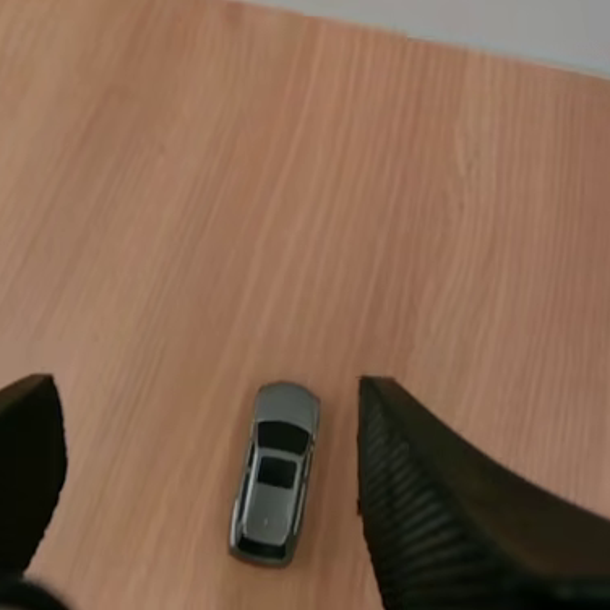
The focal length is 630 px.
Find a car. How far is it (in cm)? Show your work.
Position in the image: (286, 417)
Endpoints: (257, 563), (293, 384)
Size in the image = sqrt((293 - 257)**2 + (563 - 384)**2) = 183 px
Actual size ~ 6.6 cm
Depth = focal length * actual size / size in the image = 630 * 6.6 / 183 = 22.7 cm
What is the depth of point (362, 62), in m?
0.334
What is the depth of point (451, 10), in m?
0.317
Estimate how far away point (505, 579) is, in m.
0.060
